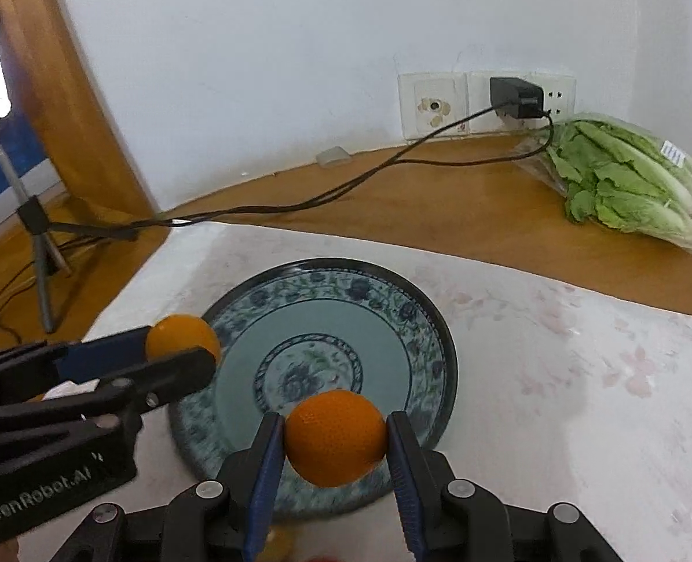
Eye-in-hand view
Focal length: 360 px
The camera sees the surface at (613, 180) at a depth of 0.266 metres.
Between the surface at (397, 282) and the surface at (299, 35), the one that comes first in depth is the surface at (397, 282).
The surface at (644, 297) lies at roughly 0.219 metres from the camera.
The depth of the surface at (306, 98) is 0.377 metres.
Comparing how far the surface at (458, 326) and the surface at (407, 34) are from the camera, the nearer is the surface at (458, 326).
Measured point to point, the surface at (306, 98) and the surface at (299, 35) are 0.080 metres apart.
